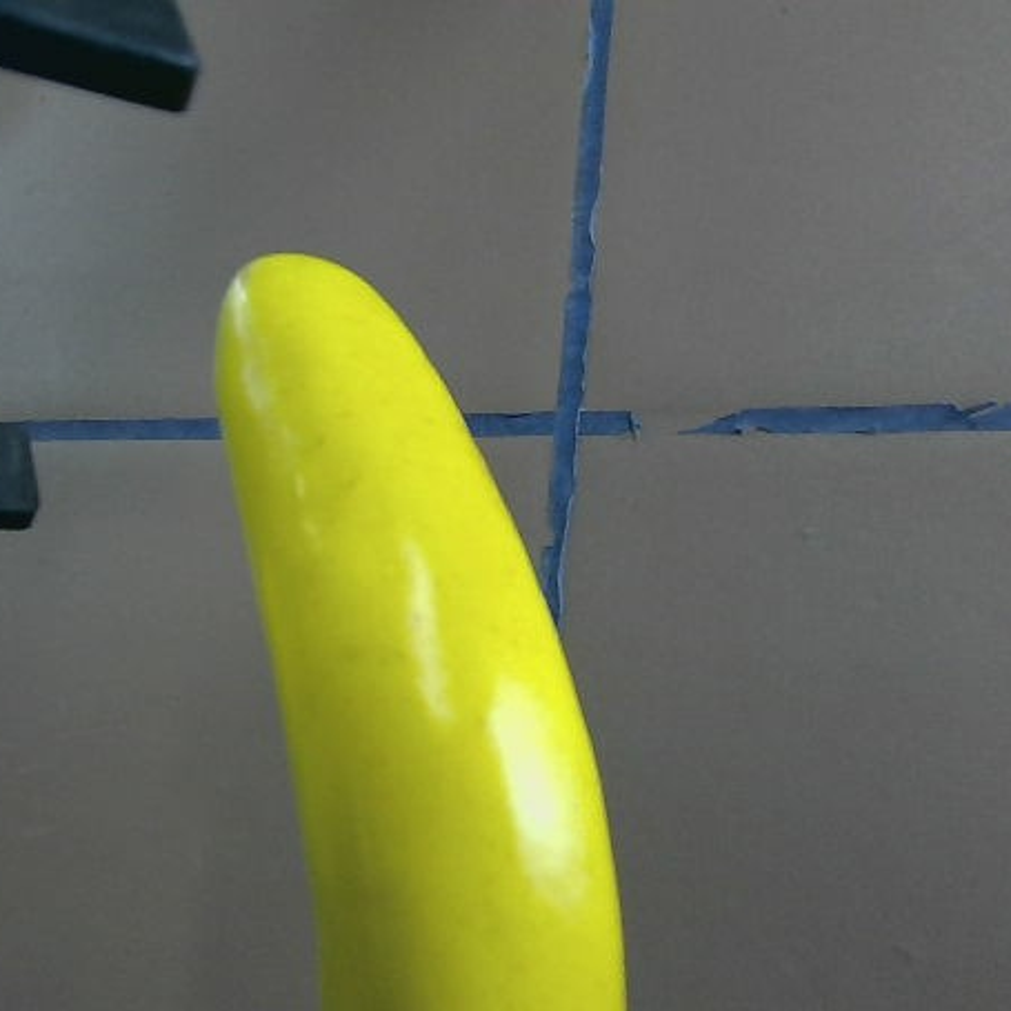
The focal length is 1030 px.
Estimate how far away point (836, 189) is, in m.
0.38
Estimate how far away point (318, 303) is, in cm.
14.3
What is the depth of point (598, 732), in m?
0.33
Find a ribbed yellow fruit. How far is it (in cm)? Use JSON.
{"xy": [438, 743], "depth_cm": 10.9}
